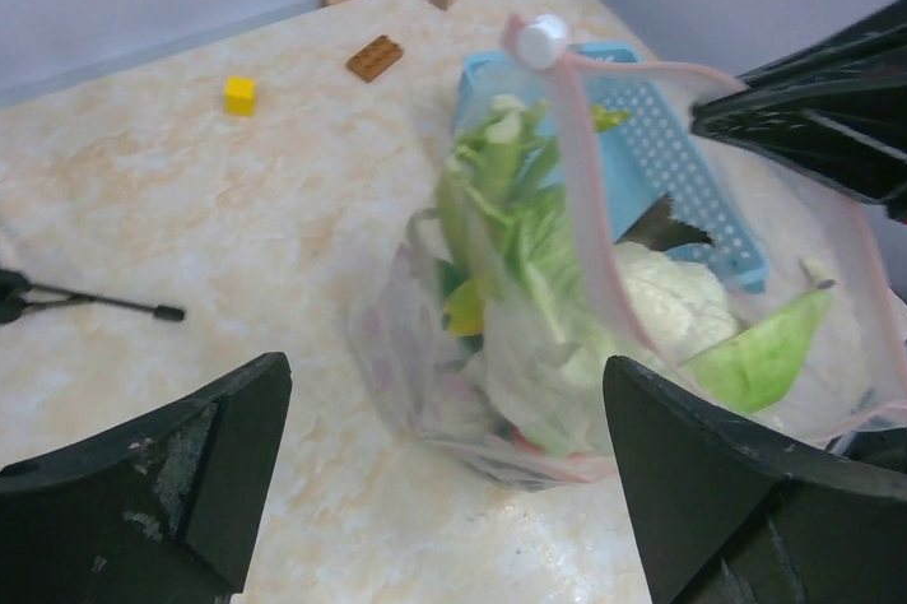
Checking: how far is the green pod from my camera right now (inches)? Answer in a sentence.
The camera is 8.2 inches from the green pod.
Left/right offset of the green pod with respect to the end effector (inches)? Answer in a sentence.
I'd say 4.8 inches right.
